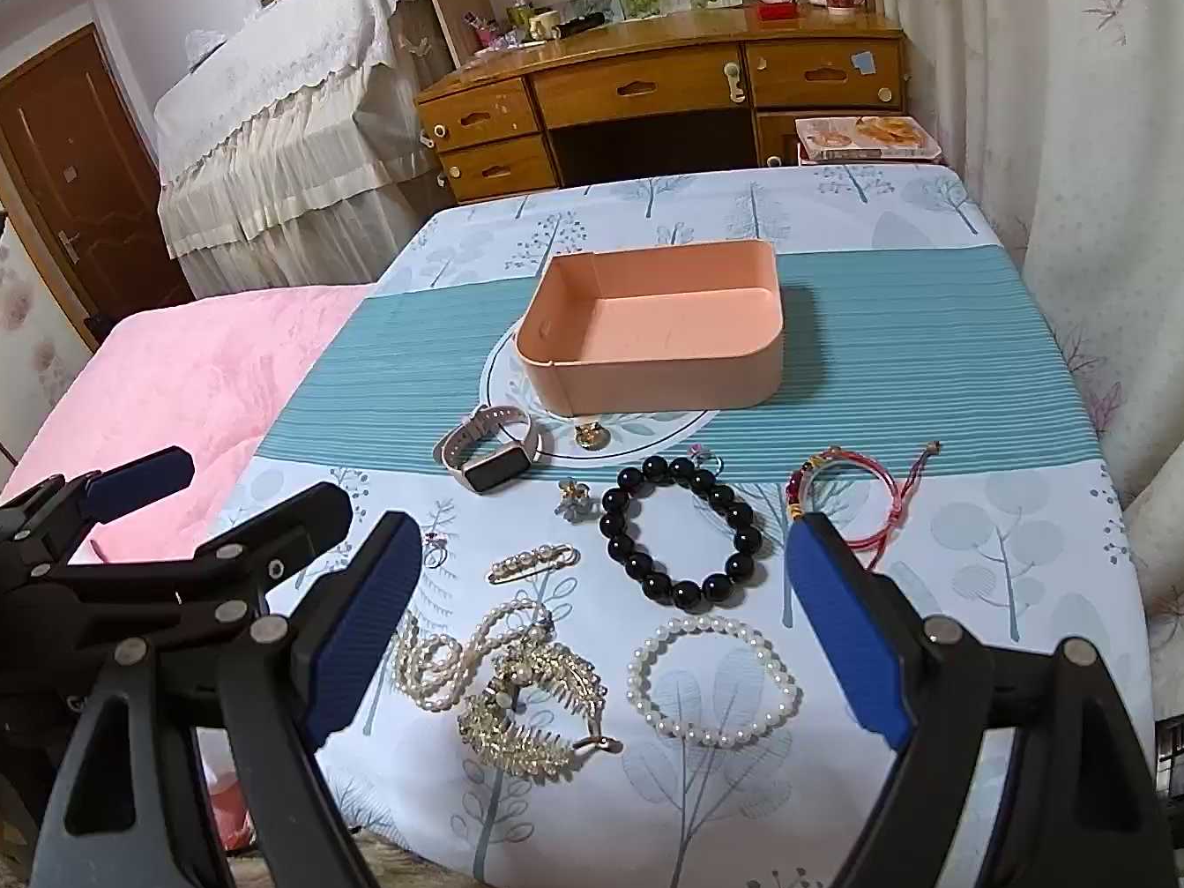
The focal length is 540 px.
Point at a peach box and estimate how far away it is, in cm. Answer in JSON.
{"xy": [668, 326], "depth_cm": 40.6}
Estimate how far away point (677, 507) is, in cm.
29.5
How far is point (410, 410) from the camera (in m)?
0.42
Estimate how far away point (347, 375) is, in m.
0.48
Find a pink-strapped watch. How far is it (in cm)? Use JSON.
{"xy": [481, 473], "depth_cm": 32.8}
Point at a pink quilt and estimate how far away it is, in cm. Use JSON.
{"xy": [203, 378], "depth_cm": 84.0}
